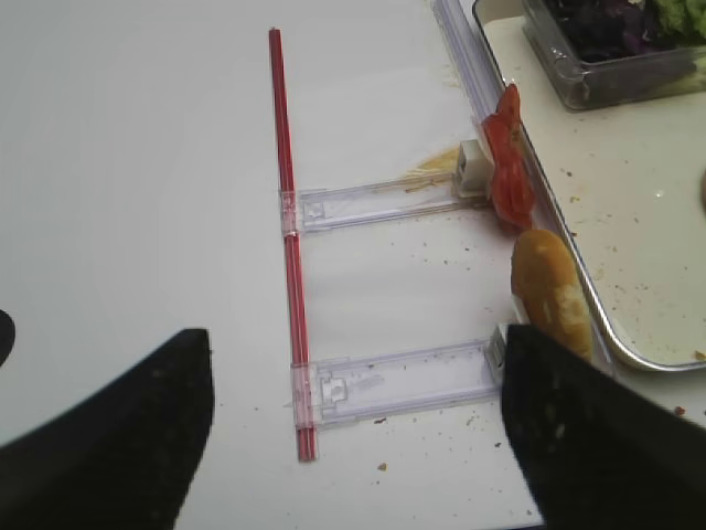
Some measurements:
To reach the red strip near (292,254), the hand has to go left.
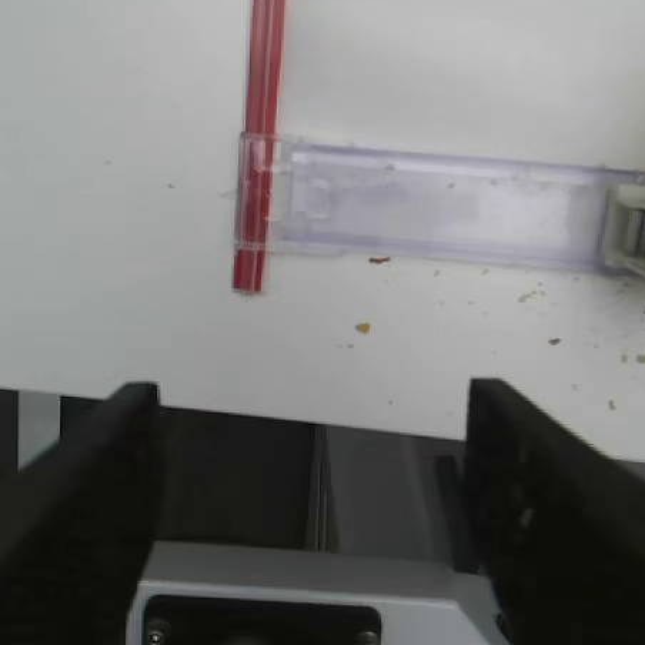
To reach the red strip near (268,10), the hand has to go left.
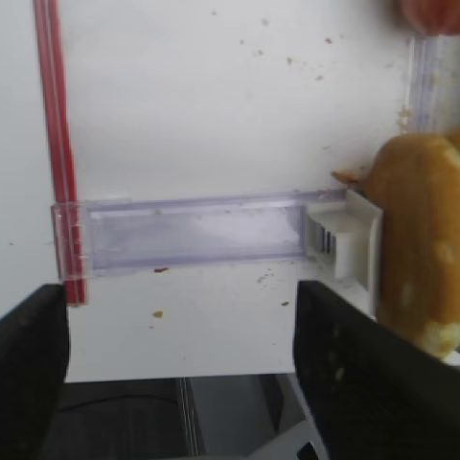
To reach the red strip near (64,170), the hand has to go left.
